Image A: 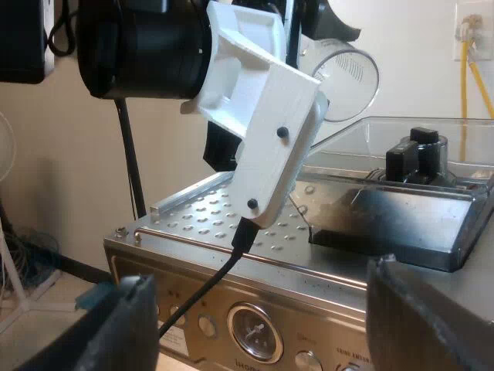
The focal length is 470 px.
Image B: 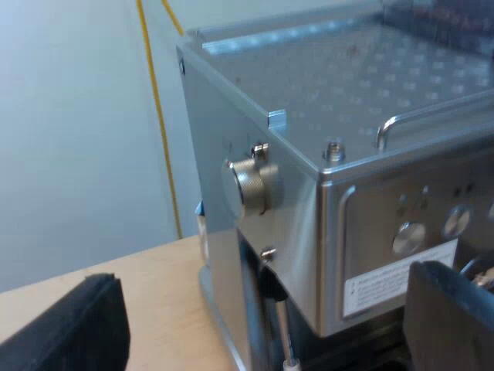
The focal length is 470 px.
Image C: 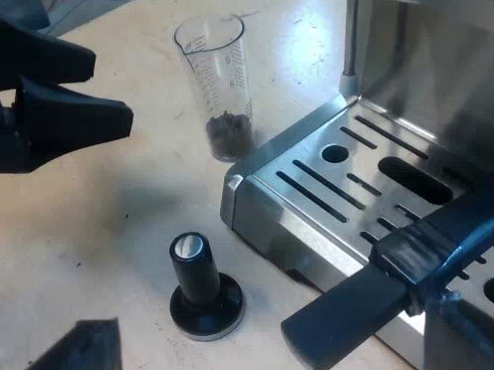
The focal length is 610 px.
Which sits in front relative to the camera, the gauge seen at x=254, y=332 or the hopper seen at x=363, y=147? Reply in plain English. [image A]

Out of the gauge seen at x=254, y=332 and the hopper seen at x=363, y=147, closest to the camera is the gauge.

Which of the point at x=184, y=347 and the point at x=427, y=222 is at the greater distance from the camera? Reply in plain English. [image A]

Depth comparison of the point at x=184, y=347 and the point at x=427, y=222: the farther is the point at x=184, y=347.

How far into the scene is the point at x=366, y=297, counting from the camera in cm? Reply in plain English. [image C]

The estimated depth of the point at x=366, y=297 from the camera is 22.5 centimeters.

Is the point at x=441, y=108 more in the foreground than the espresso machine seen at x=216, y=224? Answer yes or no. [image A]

no

